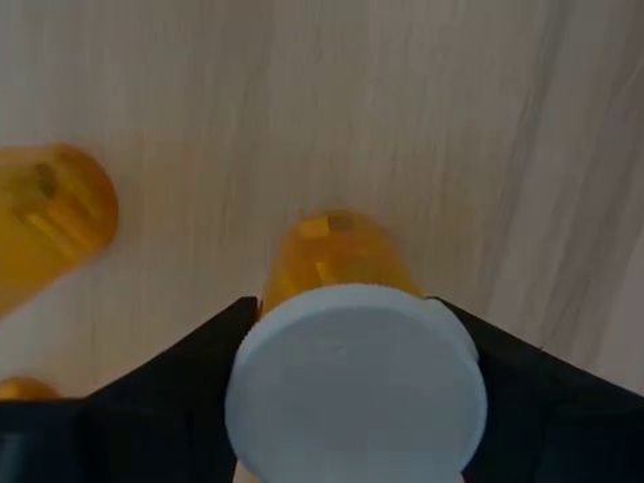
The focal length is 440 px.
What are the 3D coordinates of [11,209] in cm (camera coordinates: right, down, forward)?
(-7.4, -0.8, 9.9)

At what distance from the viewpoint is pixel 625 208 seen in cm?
16.3

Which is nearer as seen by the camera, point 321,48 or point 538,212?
point 321,48

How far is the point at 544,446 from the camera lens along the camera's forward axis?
0.206ft

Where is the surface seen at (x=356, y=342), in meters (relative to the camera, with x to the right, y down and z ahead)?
(0.005, 0.016, 0.068)

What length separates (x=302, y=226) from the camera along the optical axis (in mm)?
127

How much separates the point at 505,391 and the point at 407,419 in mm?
17

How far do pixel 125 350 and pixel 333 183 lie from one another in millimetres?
93

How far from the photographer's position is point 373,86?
0.386 ft

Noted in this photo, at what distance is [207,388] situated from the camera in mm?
65

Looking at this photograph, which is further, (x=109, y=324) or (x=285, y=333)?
(x=109, y=324)

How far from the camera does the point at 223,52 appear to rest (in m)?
0.12

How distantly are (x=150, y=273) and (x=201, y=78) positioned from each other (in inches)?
2.46

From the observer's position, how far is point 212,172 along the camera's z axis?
0.13 meters

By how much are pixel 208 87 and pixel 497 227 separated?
0.12m

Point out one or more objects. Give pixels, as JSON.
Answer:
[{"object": "bottle", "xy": [329, 255]}]

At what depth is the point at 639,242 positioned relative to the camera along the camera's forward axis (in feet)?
0.55

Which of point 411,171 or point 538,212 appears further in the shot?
point 538,212
